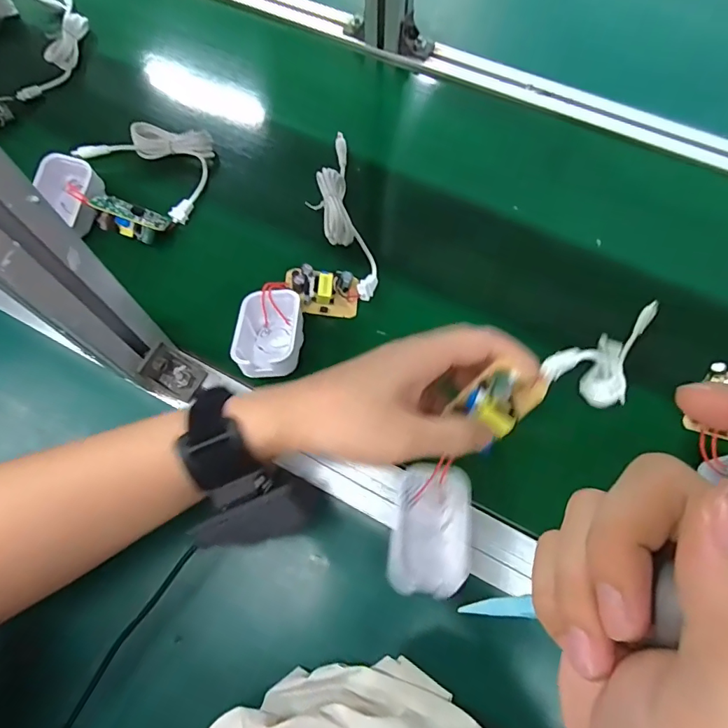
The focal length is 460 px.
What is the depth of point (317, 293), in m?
0.382
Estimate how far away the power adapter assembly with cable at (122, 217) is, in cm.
43.2
